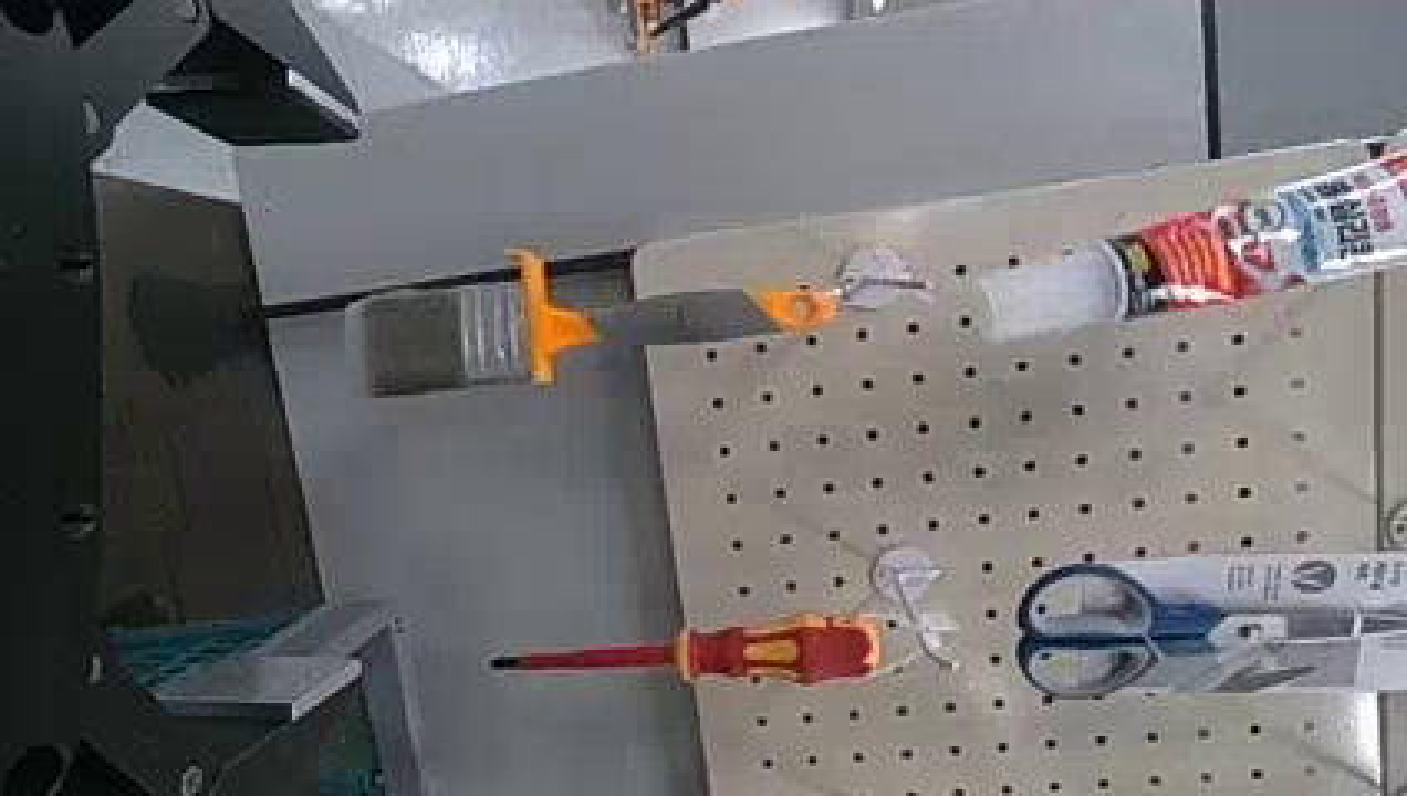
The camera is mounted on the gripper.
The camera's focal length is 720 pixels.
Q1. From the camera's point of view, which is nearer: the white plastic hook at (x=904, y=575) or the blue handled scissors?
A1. the blue handled scissors

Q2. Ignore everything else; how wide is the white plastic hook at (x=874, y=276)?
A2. about 3.2 cm

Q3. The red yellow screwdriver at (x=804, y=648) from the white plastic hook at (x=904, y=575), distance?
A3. about 10.7 cm

